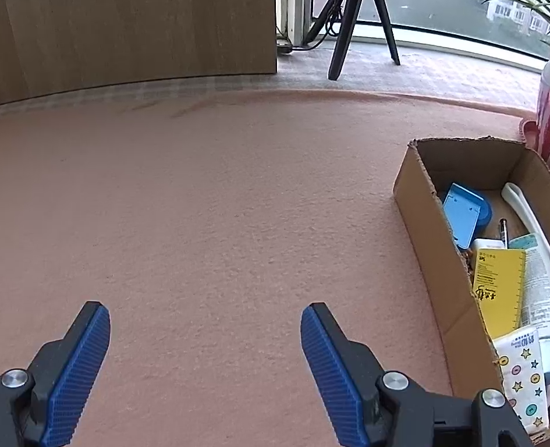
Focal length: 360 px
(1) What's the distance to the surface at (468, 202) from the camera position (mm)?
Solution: Approximately 307mm
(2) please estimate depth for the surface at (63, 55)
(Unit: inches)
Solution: Approximately 15.9in
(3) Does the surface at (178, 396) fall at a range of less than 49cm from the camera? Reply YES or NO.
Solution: YES
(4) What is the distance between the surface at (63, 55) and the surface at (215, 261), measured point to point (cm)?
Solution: Approximately 38.5cm
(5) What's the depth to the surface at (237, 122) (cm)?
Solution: Approximately 39.5cm
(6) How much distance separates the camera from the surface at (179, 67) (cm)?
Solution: Approximately 44.9cm
